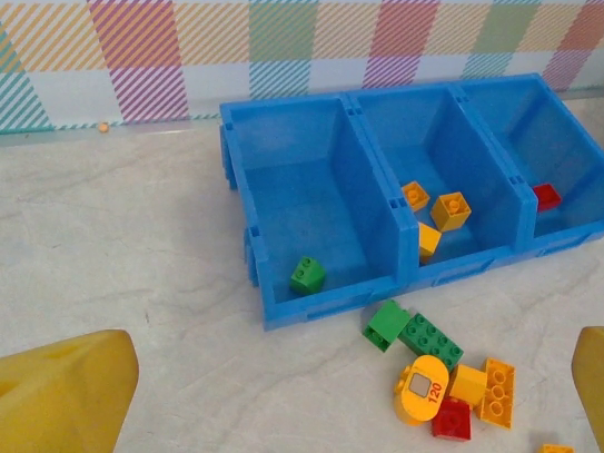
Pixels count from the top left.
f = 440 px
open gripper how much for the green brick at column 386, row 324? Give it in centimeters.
approximately 3.1 cm

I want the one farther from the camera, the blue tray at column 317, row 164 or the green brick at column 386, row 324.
the blue tray

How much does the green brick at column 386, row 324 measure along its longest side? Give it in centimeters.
approximately 4.7 cm

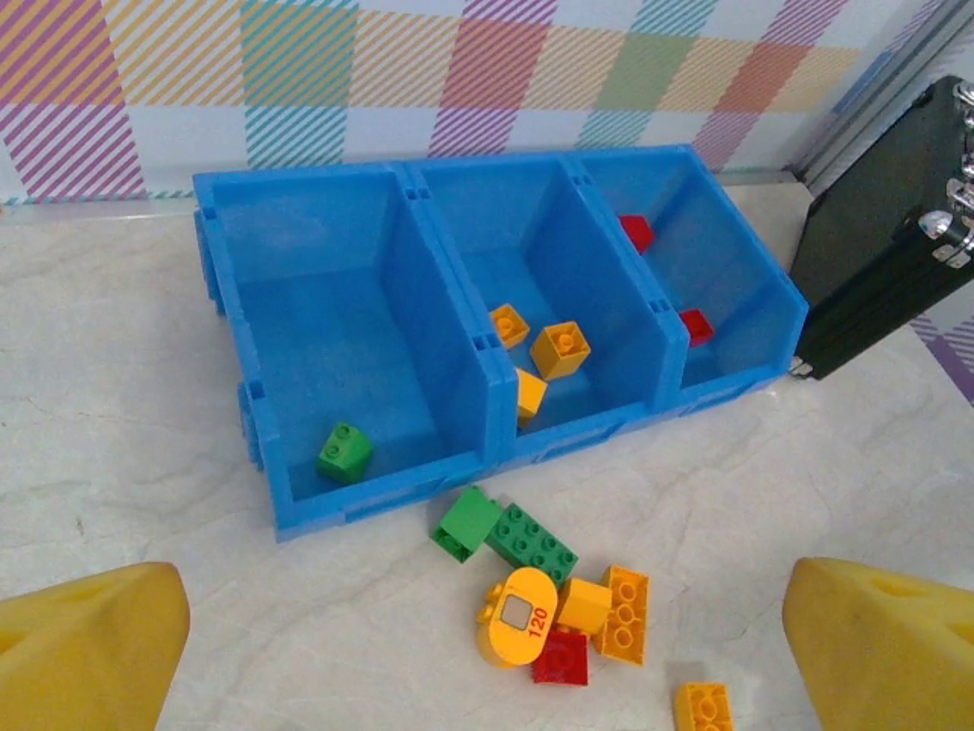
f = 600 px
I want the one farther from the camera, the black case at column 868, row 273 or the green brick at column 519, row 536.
the black case

